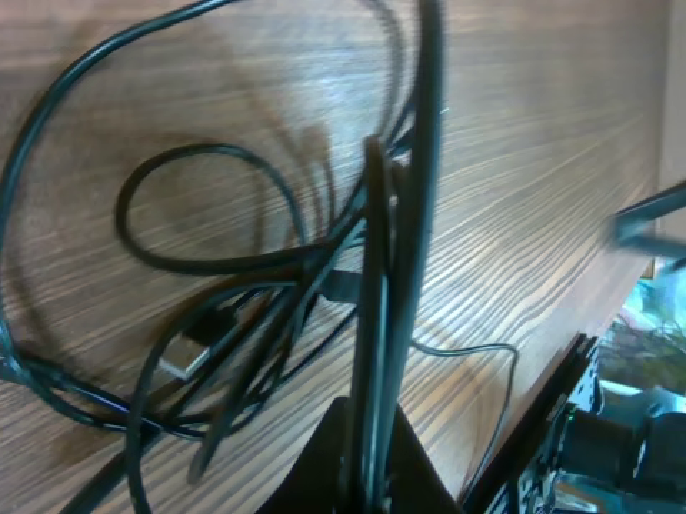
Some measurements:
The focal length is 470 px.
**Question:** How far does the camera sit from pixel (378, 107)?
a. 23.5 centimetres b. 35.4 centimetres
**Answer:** a

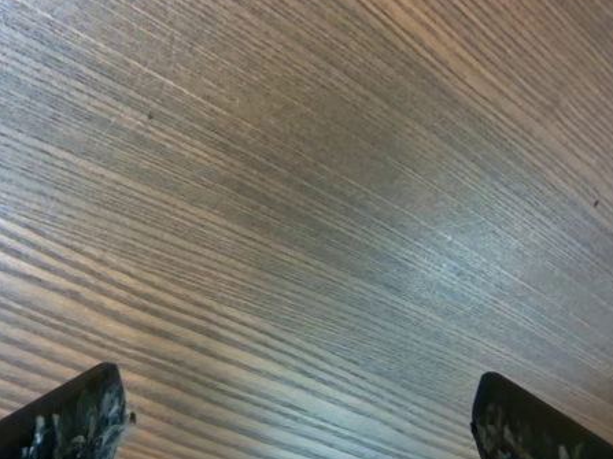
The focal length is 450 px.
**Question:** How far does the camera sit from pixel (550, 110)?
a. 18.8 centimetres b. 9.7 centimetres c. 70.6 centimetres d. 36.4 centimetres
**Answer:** a

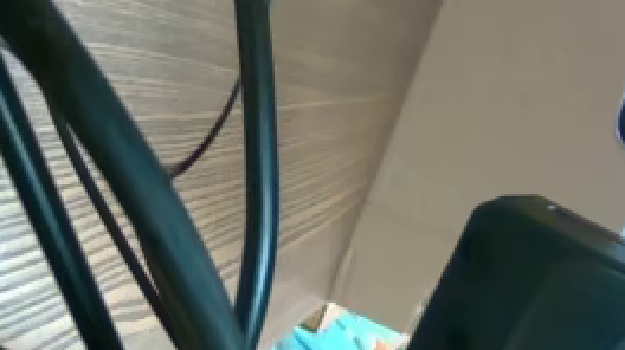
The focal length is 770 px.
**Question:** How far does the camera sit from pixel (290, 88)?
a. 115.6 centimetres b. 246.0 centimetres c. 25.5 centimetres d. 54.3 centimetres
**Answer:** d

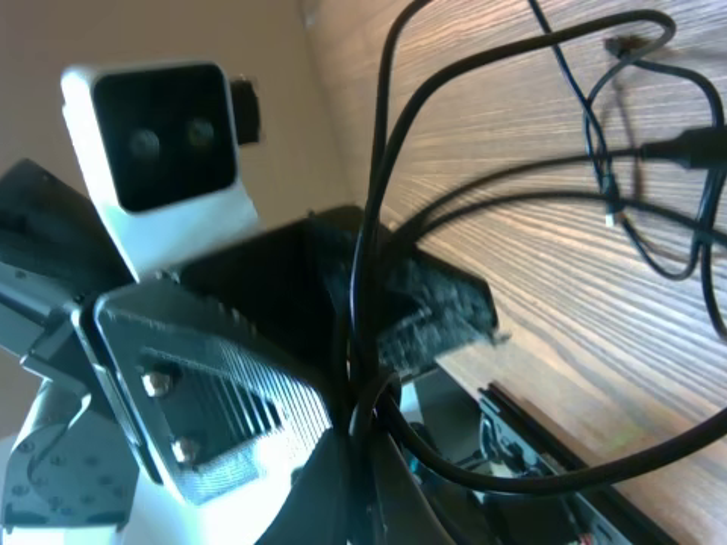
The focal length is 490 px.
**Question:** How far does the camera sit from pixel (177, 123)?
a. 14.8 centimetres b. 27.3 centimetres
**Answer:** a

